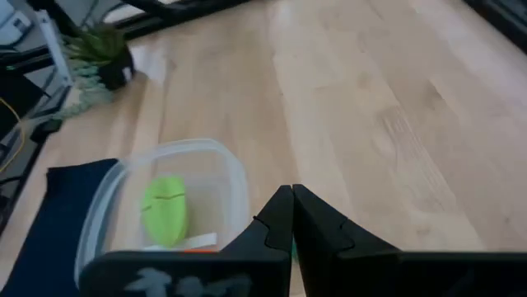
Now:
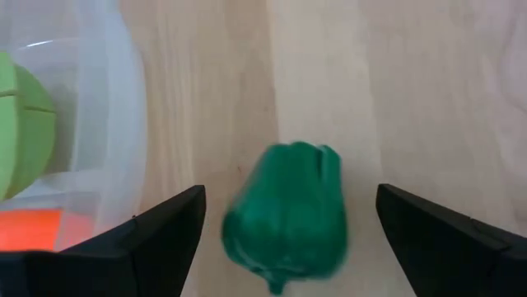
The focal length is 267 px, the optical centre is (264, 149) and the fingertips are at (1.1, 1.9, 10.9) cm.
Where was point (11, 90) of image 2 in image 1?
[182, 193]
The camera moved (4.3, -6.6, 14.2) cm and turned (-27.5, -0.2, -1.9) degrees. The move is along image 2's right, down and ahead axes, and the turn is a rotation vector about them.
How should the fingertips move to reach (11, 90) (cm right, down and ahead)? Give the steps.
In image 1: (182, 193)
Lens distortion: small
Corrected for the turn = (182, 193) rotated by (27.5, 0.2, 1.9) degrees = (180, 59)
Parallax in x = 180 - 11 = 169 px
Pixels from centre = 180 - 264 = -84 px
Depth = (focal length * move right - pixels from centre * move ahead) / parallax = (267 * 4.3 - (-84) * 14.2) / 169 = (1148.1 - (-1192.8)) / 169 = 2340.9 / 169 = 13.9 cm
Right of the camera = (x - centre x) * depth / focal length = (11 - 264) * 13.9 / 267 = -13.2 cm
Down from the camera = (y - centre y) * depth / focal length = (90 - 149) * 13.9 / 267 = -3.1 cm
Offset = (right, down, depth) - fingertips = (-13.2, -3.1, 13.9) - (1.1, 1.9, 10.9) = (-14.3, -5.0, 3.0) cm
Between the fingers? no
